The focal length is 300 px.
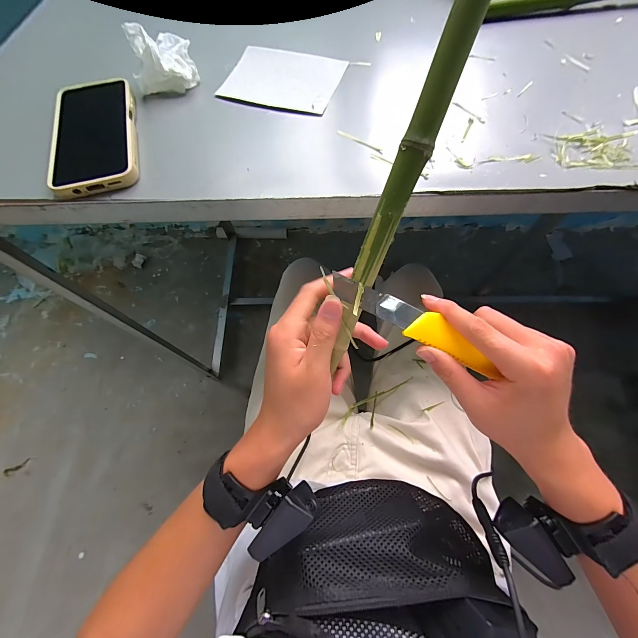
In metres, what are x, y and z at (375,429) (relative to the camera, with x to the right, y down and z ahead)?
(0.077, 0.152, 0.413)

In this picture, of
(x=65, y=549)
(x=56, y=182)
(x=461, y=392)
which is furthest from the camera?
(x=65, y=549)

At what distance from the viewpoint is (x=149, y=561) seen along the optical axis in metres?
0.250

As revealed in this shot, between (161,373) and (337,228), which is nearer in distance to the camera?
(161,373)

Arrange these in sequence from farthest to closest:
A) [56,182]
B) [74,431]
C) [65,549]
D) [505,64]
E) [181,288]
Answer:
[181,288] → [74,431] → [65,549] → [505,64] → [56,182]

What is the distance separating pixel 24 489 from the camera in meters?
0.926

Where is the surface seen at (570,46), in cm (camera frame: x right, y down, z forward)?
(32.5, -35.2, 38.8)

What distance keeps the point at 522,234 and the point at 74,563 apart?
74.20 inches

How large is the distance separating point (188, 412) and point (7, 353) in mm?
722

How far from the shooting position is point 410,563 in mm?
263

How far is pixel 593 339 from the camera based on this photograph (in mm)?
1036

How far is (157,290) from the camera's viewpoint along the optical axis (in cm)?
119.5

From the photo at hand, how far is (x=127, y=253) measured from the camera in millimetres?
1231

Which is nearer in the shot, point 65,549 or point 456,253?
point 65,549

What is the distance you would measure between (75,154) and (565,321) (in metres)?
1.353

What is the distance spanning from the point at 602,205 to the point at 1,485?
1518mm

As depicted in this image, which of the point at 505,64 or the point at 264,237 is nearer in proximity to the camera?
the point at 505,64

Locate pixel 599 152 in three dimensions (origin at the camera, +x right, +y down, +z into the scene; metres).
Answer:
(0.282, -0.167, 0.302)

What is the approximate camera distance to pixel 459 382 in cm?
23.6

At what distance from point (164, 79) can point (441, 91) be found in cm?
33.6

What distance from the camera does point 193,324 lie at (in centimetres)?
113.3

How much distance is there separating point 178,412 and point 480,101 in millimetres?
1087

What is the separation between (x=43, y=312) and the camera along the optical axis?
113.9 cm
